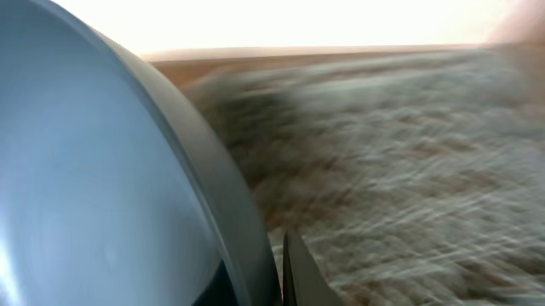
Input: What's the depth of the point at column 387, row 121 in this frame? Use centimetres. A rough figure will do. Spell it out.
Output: Forty-three centimetres.
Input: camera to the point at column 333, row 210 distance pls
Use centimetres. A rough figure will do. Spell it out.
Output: Thirty-seven centimetres.
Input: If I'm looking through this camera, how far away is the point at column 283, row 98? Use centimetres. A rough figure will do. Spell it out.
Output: Forty-five centimetres.
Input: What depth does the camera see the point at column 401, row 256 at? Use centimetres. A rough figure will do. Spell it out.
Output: Thirty-five centimetres.
